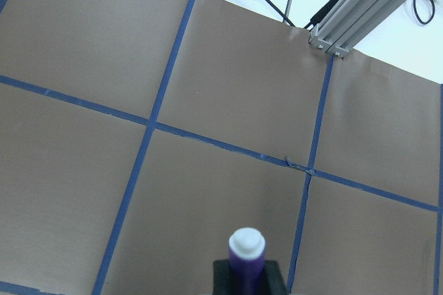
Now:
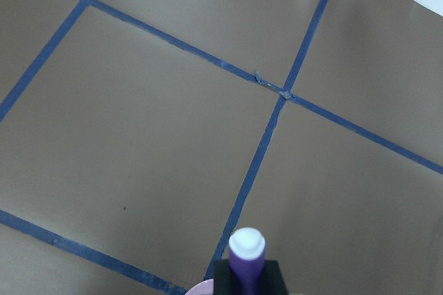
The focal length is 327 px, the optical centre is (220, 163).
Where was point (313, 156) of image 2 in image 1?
[336, 217]
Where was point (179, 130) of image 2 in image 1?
[242, 218]
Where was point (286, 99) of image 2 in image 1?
[311, 175]
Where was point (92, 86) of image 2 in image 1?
[174, 198]
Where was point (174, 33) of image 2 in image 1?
[222, 138]
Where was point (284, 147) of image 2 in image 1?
[316, 214]
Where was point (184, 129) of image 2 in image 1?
[245, 217]
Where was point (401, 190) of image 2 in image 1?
[399, 228]
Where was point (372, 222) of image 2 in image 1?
[382, 257]
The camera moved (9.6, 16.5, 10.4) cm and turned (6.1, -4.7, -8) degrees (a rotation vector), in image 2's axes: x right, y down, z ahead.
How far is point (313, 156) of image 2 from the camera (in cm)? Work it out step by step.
Match in image 1: (336, 217)
Lens distortion: small
With the camera's turn undone = (336, 217) rotated by (-6.1, 4.7, 8) degrees = (359, 275)
Shift in y = 275 - 156 = 119 px
Pixels from centre = 275 - 163 = 112 px
Depth = (focal length * move down - pixels from centre * move ahead) / shift = (327 * 16.5 - 112 * 10.4) / 119 = (5395.5 - 1164.8) / 119 = 4230.7 / 119 = 35.6 cm
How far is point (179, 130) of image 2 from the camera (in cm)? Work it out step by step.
Match in image 1: (242, 218)
Lens distortion: small
With the camera's turn undone = (242, 218) rotated by (-6.1, 4.7, 8) degrees = (259, 260)
Shift in y = 260 - 130 = 130 px
Pixels from centre = 260 - 163 = 97 px
Depth = (focal length * move down - pixels from centre * move ahead) / shift = (327 * 16.5 - 97 * 10.4) / 130 = (5395.5 - 1008.8) / 130 = 4386.7 / 130 = 33.7 cm
